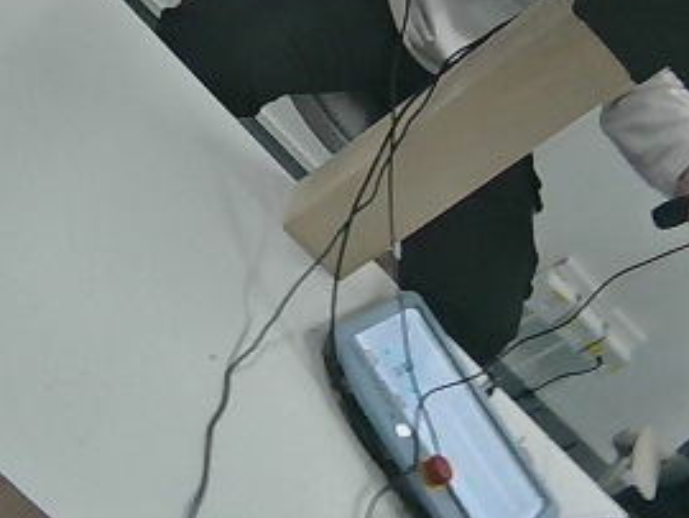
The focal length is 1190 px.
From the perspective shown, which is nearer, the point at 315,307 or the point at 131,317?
the point at 131,317

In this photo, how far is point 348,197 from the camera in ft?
4.179

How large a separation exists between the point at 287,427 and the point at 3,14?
47.9 centimetres

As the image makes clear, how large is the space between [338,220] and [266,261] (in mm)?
98

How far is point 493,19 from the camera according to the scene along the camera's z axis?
1.606 meters

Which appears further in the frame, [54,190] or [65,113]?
[65,113]

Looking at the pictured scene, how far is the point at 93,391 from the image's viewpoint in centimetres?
95.1

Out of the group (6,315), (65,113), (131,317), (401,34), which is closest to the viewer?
(6,315)

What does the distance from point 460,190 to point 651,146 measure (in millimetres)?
441

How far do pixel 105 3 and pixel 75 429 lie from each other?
545mm

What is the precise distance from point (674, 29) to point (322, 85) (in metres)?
0.563

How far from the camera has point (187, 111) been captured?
50.45 inches

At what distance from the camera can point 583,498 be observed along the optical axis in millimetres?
1482

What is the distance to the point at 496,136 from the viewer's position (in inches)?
47.28

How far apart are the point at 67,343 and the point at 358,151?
44.4 cm

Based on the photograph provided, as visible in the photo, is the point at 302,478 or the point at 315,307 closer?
the point at 302,478

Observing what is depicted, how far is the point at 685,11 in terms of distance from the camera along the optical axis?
1.099 metres

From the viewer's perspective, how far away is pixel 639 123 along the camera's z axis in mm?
1594

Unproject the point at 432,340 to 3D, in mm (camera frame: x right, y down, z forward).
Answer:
(100, 92, 1363)

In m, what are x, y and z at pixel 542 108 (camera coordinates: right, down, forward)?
(0.195, -0.149, 1.176)

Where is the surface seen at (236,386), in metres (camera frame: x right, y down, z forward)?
(-0.100, 0.117, 1.096)

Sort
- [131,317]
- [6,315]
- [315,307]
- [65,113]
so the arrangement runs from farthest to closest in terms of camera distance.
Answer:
[315,307], [65,113], [131,317], [6,315]

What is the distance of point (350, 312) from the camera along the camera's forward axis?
1309 millimetres
